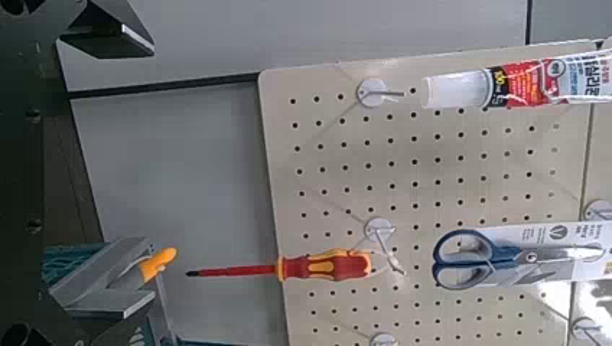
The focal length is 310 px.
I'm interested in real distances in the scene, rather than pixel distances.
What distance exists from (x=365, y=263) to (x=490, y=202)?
19.8cm

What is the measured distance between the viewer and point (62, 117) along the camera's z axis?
404mm

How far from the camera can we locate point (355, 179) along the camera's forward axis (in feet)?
1.30

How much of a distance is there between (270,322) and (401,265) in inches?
8.61

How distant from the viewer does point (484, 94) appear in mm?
280

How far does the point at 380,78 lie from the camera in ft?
1.22

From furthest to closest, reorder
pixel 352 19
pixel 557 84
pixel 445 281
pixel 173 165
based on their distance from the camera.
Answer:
pixel 173 165 > pixel 352 19 > pixel 445 281 > pixel 557 84

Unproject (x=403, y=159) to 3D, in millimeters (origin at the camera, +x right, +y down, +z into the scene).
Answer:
(119, -22, 391)

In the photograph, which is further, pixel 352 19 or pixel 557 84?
pixel 352 19

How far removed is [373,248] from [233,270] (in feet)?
0.61

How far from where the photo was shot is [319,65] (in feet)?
1.22

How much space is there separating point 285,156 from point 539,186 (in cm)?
32.5

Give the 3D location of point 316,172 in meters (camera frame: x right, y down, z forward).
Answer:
(0.011, -0.006, 0.397)

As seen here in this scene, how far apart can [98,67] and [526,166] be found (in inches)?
22.02

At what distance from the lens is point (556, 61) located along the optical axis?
27.4 cm

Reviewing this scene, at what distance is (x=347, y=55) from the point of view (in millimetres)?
392

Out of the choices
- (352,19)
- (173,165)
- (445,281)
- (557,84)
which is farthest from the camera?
(173,165)

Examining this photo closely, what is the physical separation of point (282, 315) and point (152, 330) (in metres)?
0.20

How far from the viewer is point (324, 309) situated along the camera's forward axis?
1.437 feet

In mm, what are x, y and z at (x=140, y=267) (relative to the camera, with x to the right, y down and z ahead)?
(-130, 71, 243)

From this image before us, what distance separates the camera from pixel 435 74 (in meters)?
0.37

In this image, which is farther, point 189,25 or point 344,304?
point 344,304
